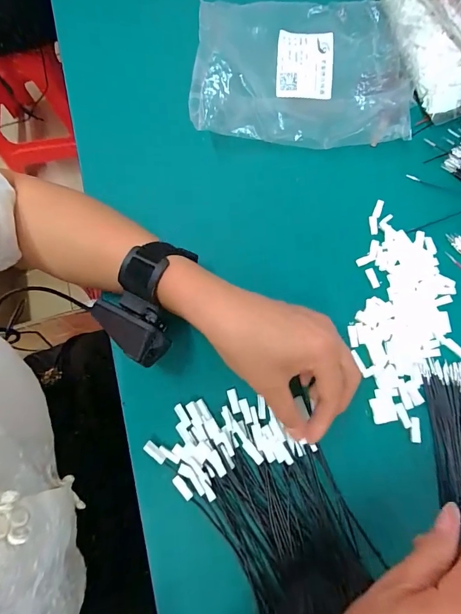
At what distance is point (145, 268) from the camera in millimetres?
263

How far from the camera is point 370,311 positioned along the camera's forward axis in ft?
1.060

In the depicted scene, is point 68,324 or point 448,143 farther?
point 68,324

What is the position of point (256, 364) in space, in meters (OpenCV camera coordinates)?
(0.019, 0.034, 0.250)

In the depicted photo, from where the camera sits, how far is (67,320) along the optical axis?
2.425 ft

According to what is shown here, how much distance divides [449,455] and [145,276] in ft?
0.935

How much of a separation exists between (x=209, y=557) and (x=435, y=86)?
0.509 m

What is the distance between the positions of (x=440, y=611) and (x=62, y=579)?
235 mm

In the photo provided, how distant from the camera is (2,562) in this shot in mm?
221

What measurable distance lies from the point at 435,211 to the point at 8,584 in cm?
44.0

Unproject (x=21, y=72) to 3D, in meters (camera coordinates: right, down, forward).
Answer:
(-0.533, -0.615, 0.829)

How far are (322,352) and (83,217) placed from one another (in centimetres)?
22.0

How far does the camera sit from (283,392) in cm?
25.8

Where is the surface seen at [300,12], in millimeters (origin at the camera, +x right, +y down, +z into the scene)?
(81, -347, 345)

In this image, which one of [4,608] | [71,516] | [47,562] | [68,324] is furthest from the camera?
[68,324]

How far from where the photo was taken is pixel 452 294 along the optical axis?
1.075 feet

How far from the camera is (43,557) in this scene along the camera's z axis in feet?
0.833

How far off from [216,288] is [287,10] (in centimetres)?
34.2

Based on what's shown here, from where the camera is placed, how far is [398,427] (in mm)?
307

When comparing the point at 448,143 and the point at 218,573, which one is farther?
the point at 448,143

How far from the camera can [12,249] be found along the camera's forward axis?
11.38 inches

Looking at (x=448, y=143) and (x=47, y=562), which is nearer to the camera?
(x=47, y=562)

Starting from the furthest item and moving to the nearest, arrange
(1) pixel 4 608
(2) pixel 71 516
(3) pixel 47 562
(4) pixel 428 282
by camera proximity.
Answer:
(4) pixel 428 282
(2) pixel 71 516
(3) pixel 47 562
(1) pixel 4 608
